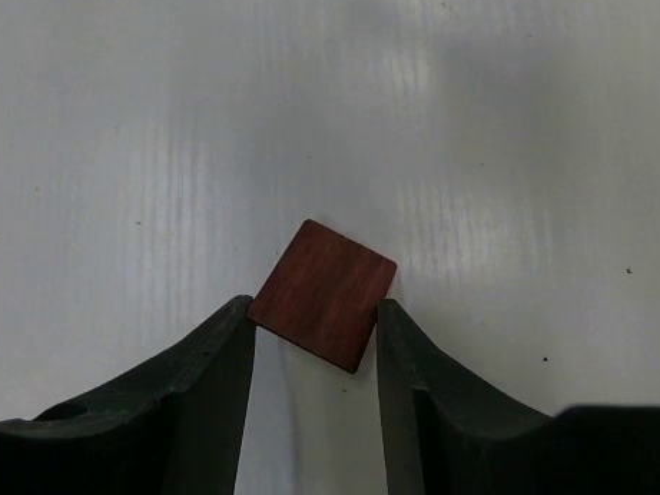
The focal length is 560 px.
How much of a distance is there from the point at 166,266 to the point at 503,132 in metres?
0.107

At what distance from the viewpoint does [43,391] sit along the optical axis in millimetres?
175

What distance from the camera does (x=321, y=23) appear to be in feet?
0.563

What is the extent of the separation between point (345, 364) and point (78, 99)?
0.124 meters

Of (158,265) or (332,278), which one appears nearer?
(332,278)

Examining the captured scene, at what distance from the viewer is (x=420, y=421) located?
0.072 metres

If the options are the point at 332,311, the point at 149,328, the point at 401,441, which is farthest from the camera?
the point at 149,328

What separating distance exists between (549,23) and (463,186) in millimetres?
54

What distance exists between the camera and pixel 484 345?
15.3cm

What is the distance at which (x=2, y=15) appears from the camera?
0.632 feet

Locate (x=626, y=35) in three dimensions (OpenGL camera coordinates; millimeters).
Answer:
(84, 60, -155)

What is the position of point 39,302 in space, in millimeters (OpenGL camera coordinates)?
(-92, -17, -178)

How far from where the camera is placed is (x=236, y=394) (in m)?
0.122

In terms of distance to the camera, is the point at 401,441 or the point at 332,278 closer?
the point at 401,441

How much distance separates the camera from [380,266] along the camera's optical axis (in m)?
0.156

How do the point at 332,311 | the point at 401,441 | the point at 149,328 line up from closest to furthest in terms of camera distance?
1. the point at 401,441
2. the point at 332,311
3. the point at 149,328

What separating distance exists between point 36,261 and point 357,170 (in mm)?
107

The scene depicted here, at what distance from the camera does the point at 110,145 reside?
18.0cm

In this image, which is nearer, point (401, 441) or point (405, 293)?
point (401, 441)

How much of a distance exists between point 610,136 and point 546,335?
58 mm

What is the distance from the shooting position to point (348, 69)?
0.553 ft

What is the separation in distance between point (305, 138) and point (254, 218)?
2.9 cm

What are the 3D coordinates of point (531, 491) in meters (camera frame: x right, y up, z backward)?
(0.014, -0.017, -0.040)
